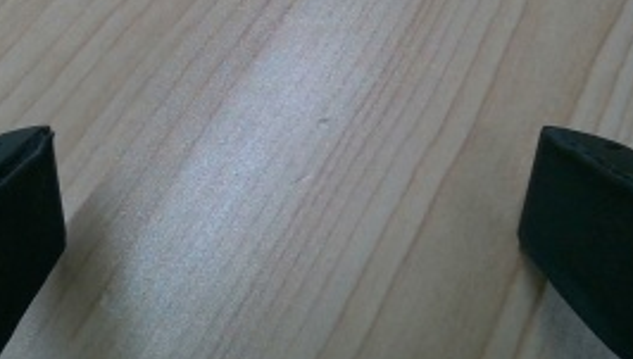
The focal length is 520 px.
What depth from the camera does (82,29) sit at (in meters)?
0.12

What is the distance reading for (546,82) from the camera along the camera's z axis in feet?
0.39

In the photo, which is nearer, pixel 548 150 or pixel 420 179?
pixel 548 150

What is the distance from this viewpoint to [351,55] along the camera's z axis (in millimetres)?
119

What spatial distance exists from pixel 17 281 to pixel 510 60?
0.11 meters

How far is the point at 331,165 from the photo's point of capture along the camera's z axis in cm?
10.9

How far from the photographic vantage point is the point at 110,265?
98mm

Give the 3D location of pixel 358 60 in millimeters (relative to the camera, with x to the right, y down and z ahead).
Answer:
(9, -27, 119)

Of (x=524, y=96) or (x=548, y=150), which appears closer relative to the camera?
(x=548, y=150)

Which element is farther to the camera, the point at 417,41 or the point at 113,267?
the point at 417,41

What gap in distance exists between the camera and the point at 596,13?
0.13m

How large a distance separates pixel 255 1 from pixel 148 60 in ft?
0.10

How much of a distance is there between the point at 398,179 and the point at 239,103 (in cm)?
3.8

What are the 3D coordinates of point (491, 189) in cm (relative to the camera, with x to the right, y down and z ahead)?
(3.5, 0.2, 11.0)

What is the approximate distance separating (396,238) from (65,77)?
0.267ft

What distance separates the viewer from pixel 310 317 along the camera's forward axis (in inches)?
3.83

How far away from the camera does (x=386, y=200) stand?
0.11 metres

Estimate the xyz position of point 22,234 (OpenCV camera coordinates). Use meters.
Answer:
(-0.045, 0.008, 0.074)

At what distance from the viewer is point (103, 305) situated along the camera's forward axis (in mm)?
95

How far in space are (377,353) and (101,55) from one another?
8.8cm

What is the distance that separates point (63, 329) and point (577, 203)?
9.0cm
